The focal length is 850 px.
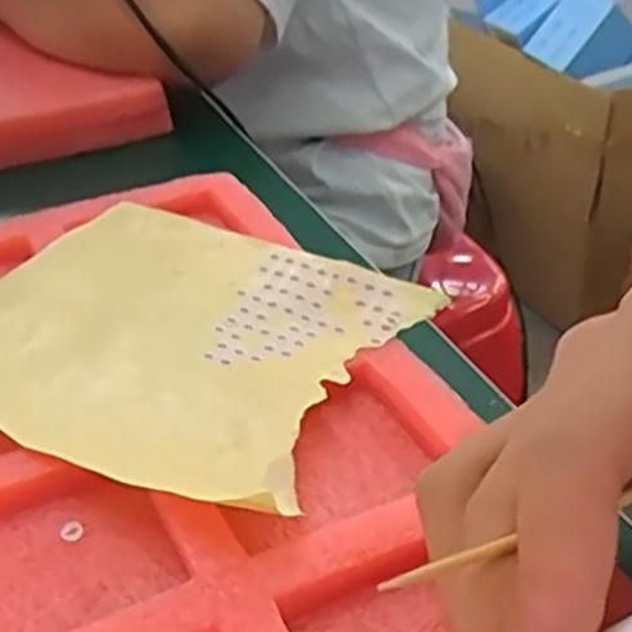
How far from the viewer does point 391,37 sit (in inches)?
26.94

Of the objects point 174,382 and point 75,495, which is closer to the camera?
point 75,495

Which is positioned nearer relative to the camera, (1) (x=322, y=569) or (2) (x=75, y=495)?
(1) (x=322, y=569)

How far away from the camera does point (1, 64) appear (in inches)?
22.87

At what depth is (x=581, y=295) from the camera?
55.32 inches

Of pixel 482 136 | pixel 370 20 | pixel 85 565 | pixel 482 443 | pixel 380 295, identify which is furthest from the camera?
pixel 482 136

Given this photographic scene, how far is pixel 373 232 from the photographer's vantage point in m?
0.72

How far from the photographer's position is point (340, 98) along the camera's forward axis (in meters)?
0.69

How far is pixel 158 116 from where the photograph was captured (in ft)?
1.56

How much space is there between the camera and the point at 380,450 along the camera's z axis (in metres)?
0.25

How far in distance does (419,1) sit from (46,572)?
60.0 centimetres

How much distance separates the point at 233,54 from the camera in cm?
49.2

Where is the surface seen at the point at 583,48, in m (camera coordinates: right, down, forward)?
(0.420, -0.418, 1.376)

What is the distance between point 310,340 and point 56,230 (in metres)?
0.13

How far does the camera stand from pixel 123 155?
0.48 metres

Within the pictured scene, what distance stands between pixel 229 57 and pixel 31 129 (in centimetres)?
11.8

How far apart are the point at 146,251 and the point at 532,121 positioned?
1.24m

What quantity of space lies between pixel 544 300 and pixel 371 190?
0.77m

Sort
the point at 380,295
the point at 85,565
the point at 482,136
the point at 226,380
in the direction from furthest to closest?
1. the point at 482,136
2. the point at 380,295
3. the point at 226,380
4. the point at 85,565

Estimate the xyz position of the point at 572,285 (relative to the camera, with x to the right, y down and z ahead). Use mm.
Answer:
(421, -49, 1403)

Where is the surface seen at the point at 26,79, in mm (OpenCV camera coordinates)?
(-195, -158, 591)

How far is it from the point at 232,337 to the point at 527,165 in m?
1.27

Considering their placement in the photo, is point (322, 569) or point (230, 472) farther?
point (230, 472)
